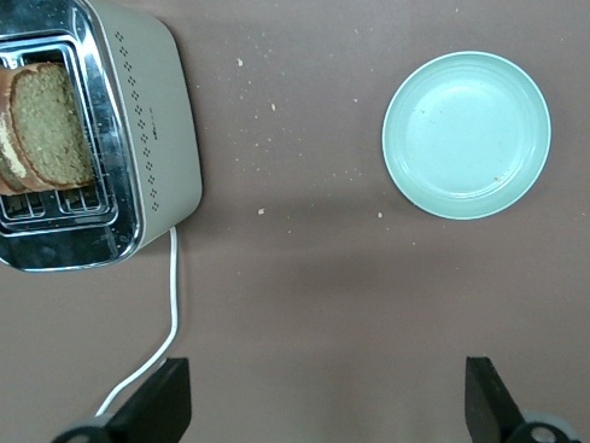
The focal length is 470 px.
Prompt: Figure out the distance from the fingertips to the blue plate at <466, 135>. Give it in millimetres. Digits only.
Response: 446

Prompt: How far to go forward till I'm level with the toaster (millimetres)? Digits only.
Response: 257

Prompt: In 3D, how far are the fingertips from the slice at <31, 100> (millimetres)? Digits only.
Response: 350

Prompt: The toaster is to the right of the end effector, true?
Response: No.

Prompt: camera image wise should i go up or down to be aiming at the toaster
Response: up

